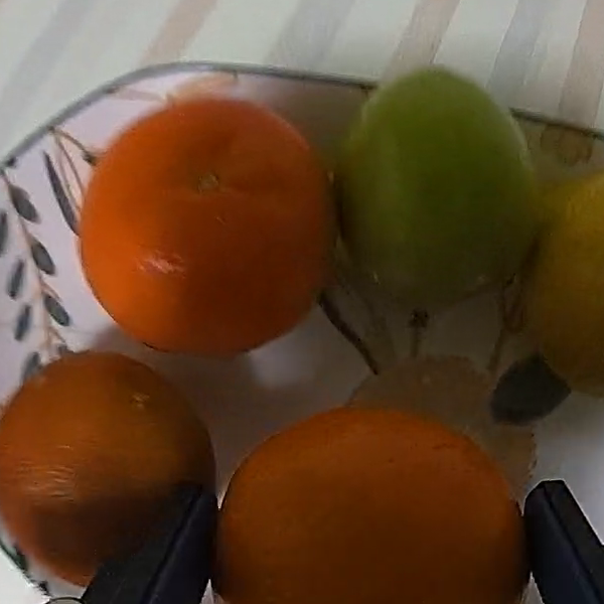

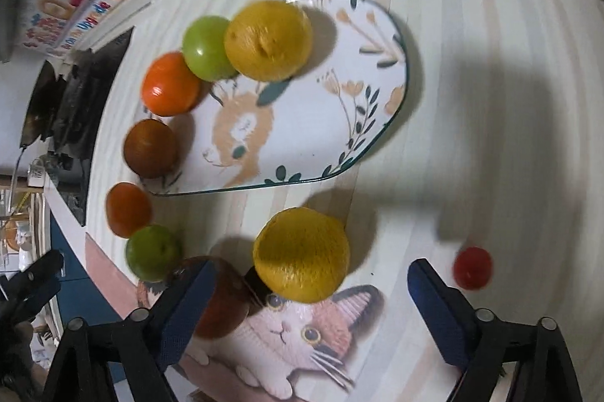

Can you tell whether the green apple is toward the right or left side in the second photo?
Left
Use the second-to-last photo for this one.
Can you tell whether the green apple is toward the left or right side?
Right
